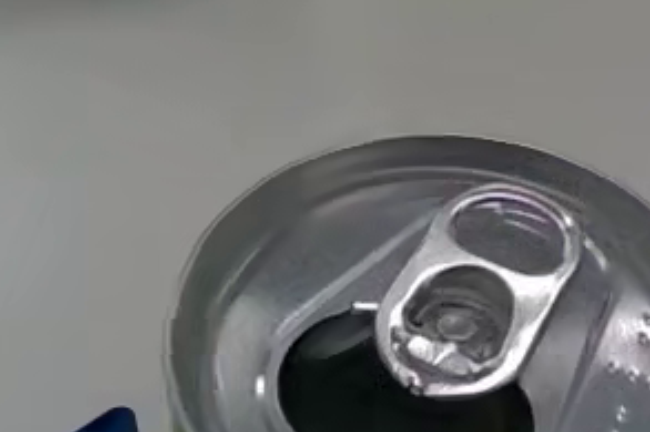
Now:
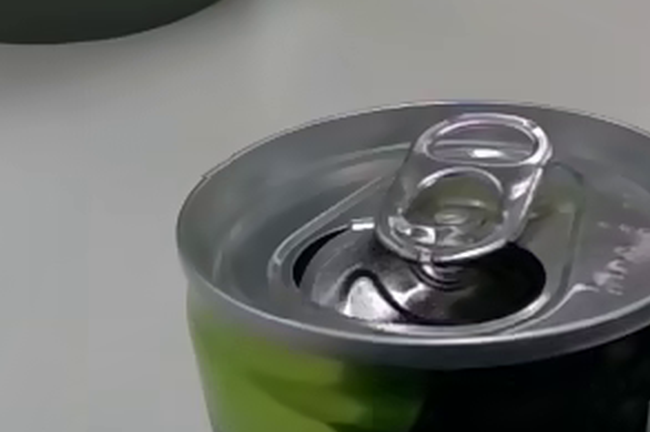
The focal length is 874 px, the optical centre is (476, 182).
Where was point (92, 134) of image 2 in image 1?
[156, 35]
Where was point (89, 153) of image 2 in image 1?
[153, 51]
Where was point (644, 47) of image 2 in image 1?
out of view
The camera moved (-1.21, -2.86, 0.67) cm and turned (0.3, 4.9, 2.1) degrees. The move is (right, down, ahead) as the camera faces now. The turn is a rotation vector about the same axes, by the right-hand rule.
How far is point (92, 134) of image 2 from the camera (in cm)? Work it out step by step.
Match in image 1: (156, 35)
Lens distortion: small
Without the rotation = (156, 35) rotated by (-0.3, -4.9, -2.1) degrees = (63, 48)
Shift in y = 48 - 134 = -86 px
Pixels from centre = 48 - 182 = -134 px
Depth = (focal length * move down - pixels from centre * move ahead) / shift = (874 * (-2.86) - (-134) * 0.67) / (-86) = (-2499.64 - (-89.78)) / (-86) = -2409.86 / (-86) = 28.0 cm
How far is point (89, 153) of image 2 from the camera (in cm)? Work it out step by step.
Match in image 1: (153, 51)
Lens distortion: small
Without the rotation = (153, 51) rotated by (-0.3, -4.9, -2.1) degrees = (61, 65)
Shift in y = 65 - 153 = -88 px
Pixels from centre = 65 - 182 = -117 px
Depth = (focal length * move down - pixels from centre * move ahead) / shift = (874 * (-2.86) - (-117) * 0.67) / (-88) = (-2499.64 - (-78.39)) / (-88) = -2421.25 / (-88) = 27.5 cm
